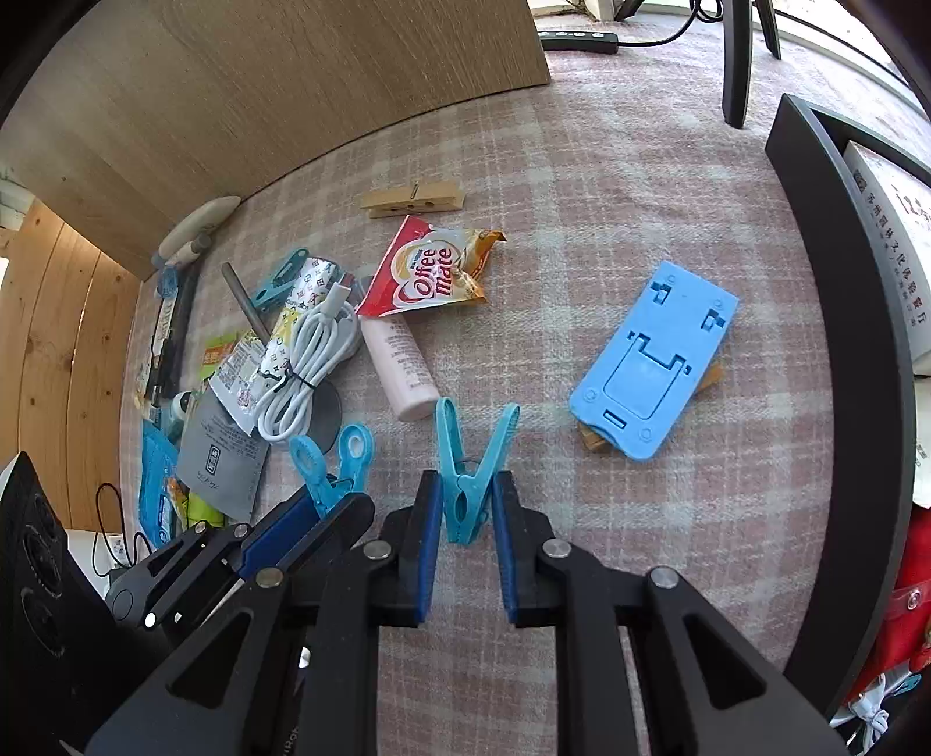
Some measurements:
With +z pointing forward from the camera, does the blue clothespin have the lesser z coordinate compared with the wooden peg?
Yes
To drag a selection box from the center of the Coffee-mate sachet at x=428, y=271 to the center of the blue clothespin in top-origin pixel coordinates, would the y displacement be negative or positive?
Positive
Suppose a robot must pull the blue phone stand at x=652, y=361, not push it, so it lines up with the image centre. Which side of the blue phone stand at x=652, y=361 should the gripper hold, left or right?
Left
